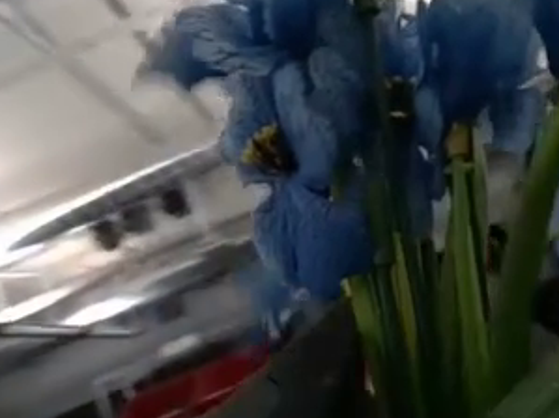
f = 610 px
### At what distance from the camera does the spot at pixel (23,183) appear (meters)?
4.059

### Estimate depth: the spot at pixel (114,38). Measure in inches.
132.5

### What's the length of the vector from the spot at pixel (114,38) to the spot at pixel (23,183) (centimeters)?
125.0

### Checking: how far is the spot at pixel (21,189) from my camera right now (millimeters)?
4104

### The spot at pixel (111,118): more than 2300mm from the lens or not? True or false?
true

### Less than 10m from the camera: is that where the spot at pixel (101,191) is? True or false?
true

